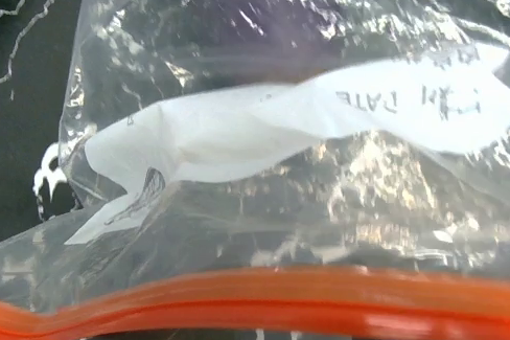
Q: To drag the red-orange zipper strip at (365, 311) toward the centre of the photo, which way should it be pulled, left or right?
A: Left.
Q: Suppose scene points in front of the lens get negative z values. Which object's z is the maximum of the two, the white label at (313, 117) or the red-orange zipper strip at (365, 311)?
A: The red-orange zipper strip.
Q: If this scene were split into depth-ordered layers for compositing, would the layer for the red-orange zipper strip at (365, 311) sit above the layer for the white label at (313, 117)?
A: Yes.
